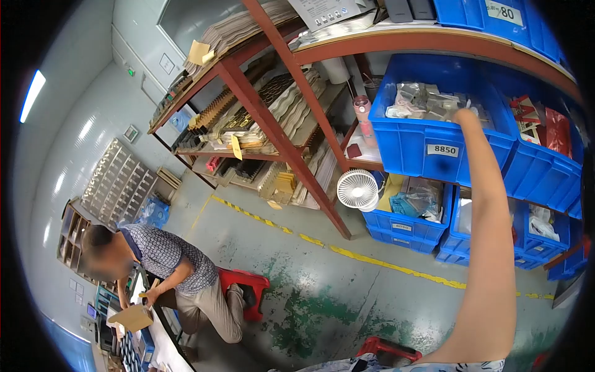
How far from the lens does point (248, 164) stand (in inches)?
52.51

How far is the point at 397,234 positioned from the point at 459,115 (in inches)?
28.58

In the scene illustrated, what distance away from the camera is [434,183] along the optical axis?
809 mm

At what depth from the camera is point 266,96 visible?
2.251ft

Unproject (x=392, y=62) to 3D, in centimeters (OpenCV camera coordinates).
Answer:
(35.8, -52.7, 58.8)

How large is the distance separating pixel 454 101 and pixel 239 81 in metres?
0.70

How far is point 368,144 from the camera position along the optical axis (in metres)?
0.70

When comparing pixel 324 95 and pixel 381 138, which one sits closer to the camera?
pixel 381 138

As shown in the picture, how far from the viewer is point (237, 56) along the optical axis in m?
0.39

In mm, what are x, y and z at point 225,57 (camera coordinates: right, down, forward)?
(-204, -339, 365)

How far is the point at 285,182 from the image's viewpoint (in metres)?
0.79

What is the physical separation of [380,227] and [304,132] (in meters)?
0.60

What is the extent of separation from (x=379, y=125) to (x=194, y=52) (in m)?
0.55

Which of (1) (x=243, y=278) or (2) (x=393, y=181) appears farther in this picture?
(1) (x=243, y=278)

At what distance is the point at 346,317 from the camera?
0.92 m

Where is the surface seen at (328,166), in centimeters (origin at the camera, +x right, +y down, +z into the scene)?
(11.4, -11.8, 94.2)

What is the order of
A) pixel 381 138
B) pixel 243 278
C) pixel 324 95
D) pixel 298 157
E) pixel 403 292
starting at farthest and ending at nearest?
pixel 243 278, pixel 403 292, pixel 324 95, pixel 298 157, pixel 381 138

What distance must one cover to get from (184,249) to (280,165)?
26.68 inches

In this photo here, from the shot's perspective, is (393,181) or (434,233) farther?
(393,181)

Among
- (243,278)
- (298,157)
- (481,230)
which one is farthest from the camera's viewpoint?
(243,278)

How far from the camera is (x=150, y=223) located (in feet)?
8.31

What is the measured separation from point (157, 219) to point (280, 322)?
9.852 ft

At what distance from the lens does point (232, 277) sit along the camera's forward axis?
109.6 centimetres
